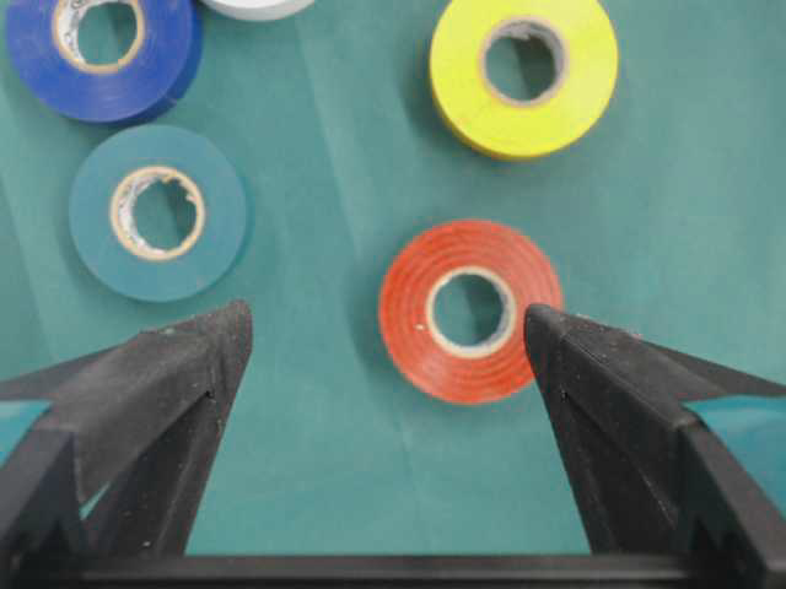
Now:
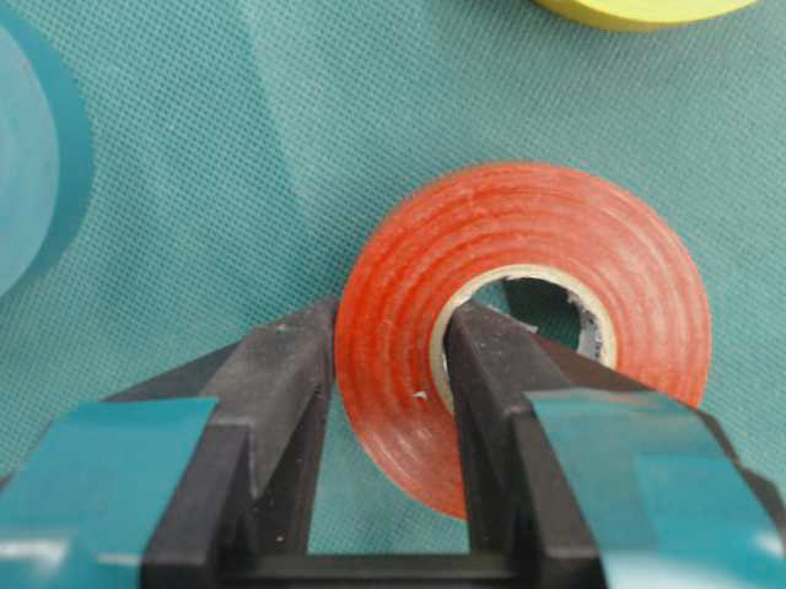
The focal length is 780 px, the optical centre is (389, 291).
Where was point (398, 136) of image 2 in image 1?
[404, 210]
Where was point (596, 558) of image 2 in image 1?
on the gripper
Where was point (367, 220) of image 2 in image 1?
[391, 249]
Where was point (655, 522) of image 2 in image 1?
on the gripper
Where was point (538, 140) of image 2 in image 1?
[473, 212]
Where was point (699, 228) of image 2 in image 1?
[555, 255]
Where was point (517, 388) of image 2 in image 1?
on the gripper
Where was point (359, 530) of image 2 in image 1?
[383, 418]
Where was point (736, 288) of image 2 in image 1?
[576, 286]
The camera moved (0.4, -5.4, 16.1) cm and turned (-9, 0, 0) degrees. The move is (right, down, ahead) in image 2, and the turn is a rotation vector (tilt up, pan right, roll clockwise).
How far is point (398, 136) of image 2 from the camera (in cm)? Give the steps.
In image 1: (404, 210)
Lens distortion: small
Without the rotation = (404, 210) rotated by (9, 0, 0) degrees = (404, 83)
Parallax in y = 83 - 136 = -53 px
Pixels from centre = 83 - 291 = -208 px
Depth = (focal length × move down - pixels from centre × move ahead) / parallax = (780 × (-5.4) - (-208) × 16.1) / (-53) = (-4212 - (-3348.8)) / (-53) = -863.2 / (-53) = 16.3 cm
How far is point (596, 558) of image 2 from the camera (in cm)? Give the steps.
In image 1: it moves with the camera, so can't triangulate
Depth ≈ 6.7 cm
